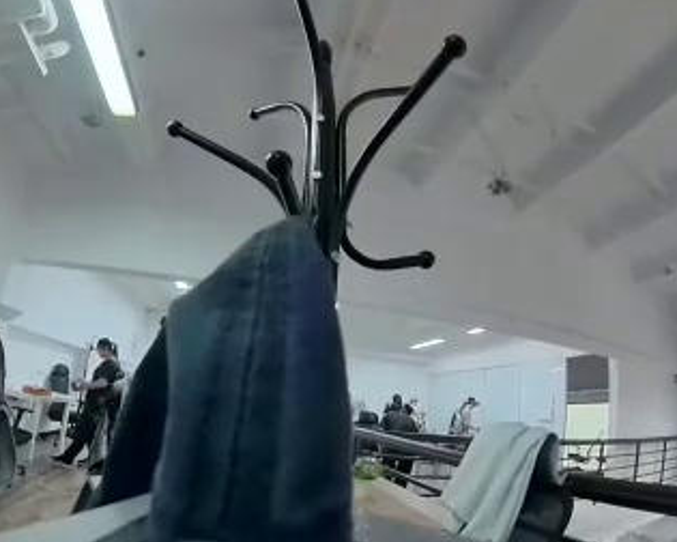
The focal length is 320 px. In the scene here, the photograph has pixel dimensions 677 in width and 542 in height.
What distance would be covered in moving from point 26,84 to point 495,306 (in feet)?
16.544

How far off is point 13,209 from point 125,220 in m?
1.235

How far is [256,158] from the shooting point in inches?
124.28

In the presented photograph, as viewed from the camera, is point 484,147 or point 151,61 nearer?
point 151,61

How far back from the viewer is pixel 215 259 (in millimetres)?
2963

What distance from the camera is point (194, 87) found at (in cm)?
233.1

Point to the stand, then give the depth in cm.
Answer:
[325, 153], 41.1 cm

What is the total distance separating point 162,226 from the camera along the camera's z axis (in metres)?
2.862

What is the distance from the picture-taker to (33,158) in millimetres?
2330

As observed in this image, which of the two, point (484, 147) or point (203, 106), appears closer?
point (203, 106)

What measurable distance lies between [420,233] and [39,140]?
401.1cm

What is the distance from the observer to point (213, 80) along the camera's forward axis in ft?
7.594

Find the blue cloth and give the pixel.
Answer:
(261,411)

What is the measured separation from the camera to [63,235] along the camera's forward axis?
2.480 m

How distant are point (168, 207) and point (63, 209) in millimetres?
1148

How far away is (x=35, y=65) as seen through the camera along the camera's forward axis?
155.6cm

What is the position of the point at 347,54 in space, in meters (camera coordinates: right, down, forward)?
(0.142, -1.494, 2.197)

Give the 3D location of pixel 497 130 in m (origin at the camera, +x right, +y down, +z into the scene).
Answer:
(1.433, -1.230, 2.907)

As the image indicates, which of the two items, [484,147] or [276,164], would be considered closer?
[276,164]
